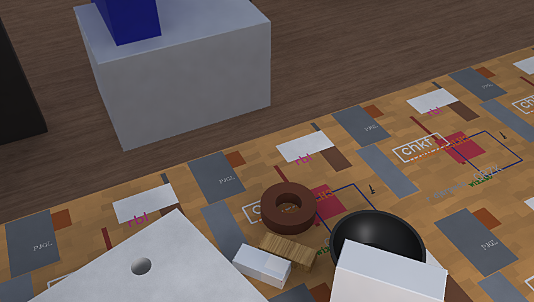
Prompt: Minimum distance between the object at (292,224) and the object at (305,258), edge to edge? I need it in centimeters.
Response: 1.3 centimetres.

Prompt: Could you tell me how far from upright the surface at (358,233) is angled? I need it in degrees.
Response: 39 deg.

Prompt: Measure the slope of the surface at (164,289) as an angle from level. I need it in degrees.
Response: 0 deg.

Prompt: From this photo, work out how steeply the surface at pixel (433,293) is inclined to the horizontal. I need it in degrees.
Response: 0 deg.

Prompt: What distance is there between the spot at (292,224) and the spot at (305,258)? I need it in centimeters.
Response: 4.5 centimetres.

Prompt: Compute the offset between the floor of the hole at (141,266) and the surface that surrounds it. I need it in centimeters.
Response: 2.2 centimetres.

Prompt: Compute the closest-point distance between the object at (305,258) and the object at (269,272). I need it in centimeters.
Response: 0.4 centimetres.

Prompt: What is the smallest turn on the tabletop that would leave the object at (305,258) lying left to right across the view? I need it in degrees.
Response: 25 deg.

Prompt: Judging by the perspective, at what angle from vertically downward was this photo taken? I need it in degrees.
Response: 46 deg.

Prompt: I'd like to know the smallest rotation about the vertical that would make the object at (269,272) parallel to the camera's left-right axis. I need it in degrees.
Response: 24 deg.

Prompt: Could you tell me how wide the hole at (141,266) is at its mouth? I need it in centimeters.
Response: 2.1 centimetres.

